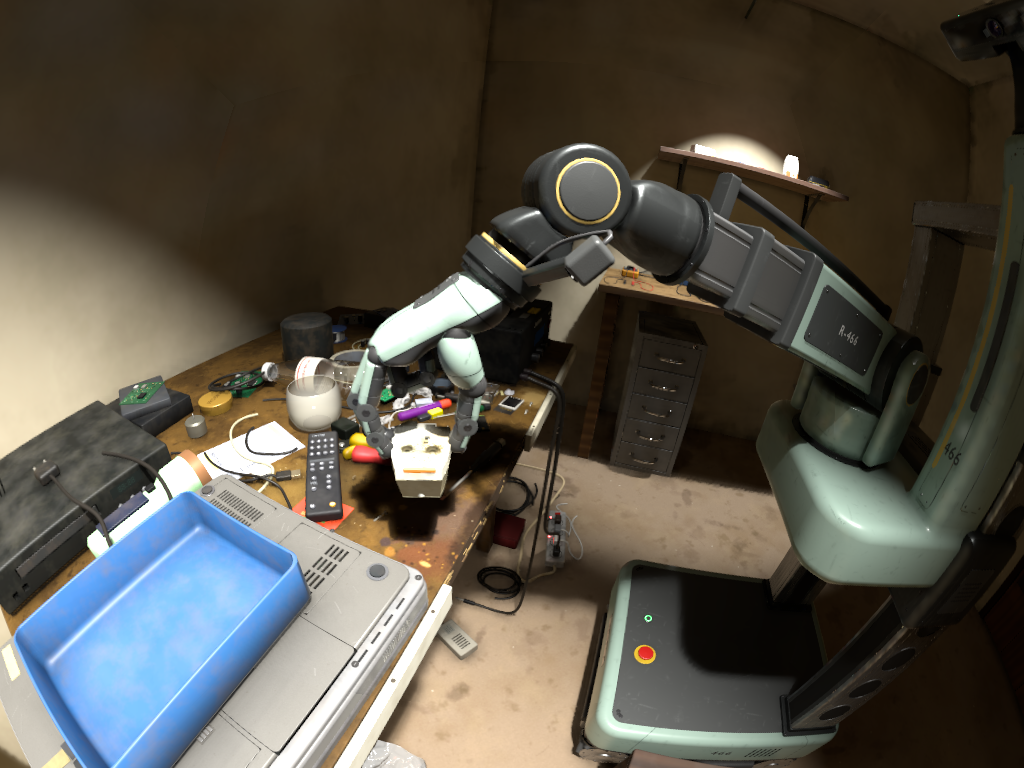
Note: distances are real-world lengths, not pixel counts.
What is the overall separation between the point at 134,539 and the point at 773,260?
1.910 ft

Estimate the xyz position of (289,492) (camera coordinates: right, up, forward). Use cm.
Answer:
(-25.8, -12.6, 41.8)

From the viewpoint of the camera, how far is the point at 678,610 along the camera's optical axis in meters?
0.794

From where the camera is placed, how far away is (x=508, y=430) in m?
0.595

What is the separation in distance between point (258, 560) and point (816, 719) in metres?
0.939

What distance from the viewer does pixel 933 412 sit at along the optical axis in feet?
4.732

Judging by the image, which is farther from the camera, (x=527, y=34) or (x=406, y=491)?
(x=527, y=34)

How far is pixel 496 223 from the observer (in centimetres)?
27.3

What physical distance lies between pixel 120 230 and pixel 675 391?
5.816 ft

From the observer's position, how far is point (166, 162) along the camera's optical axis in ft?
1.693

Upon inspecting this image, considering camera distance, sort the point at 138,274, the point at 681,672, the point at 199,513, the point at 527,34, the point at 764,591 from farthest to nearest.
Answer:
the point at 527,34 → the point at 764,591 → the point at 681,672 → the point at 138,274 → the point at 199,513

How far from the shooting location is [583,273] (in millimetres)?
223

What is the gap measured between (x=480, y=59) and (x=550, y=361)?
1778 millimetres

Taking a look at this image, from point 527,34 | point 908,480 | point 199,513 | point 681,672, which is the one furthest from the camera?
point 527,34

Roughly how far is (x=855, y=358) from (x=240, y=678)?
2.049 ft

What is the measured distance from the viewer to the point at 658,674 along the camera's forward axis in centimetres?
64.4

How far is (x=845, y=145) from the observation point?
4.301 ft

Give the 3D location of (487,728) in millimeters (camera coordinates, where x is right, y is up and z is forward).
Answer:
(-57, -801, 721)

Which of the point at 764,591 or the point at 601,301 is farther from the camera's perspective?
the point at 601,301

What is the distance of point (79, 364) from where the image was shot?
44.1 cm

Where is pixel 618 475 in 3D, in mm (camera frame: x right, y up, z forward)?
(459, -395, 1706)

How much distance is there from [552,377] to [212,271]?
778 millimetres

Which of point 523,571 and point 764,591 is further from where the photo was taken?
point 523,571
